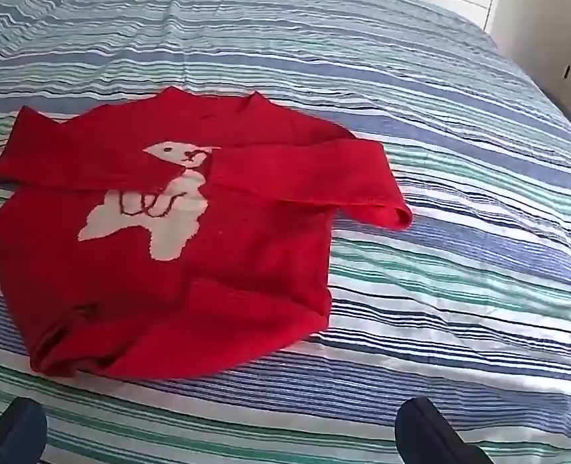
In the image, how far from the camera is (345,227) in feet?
1.433

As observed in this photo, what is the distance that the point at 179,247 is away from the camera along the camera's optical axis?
14.90 inches

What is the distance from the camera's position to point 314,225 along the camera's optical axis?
1.397 ft

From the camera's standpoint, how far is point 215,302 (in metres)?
0.337

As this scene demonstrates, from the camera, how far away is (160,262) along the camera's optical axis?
361 millimetres

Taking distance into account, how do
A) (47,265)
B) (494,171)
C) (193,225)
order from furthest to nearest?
(494,171) → (193,225) → (47,265)

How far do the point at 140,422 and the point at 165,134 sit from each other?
39.1 cm

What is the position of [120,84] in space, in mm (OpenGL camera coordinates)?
(-274, 262, -643)

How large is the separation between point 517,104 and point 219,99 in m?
0.694

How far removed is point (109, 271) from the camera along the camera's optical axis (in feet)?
1.134

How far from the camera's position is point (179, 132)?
539 mm

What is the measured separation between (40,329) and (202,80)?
51.5 cm

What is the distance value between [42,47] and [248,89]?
53.3 cm

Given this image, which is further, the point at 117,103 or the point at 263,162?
the point at 117,103

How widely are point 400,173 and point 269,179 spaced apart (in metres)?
0.177

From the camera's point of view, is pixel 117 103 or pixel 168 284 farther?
pixel 117 103

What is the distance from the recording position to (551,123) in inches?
31.80

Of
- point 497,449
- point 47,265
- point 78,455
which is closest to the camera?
point 78,455

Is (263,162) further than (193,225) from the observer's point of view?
Yes

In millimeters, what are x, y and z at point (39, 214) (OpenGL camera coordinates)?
(-264, 25, -391)

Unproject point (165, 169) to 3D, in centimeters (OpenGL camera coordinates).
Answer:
(-13.9, 7.5, -46.9)

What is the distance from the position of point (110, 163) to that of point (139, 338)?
258 mm

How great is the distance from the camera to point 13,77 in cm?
65.3
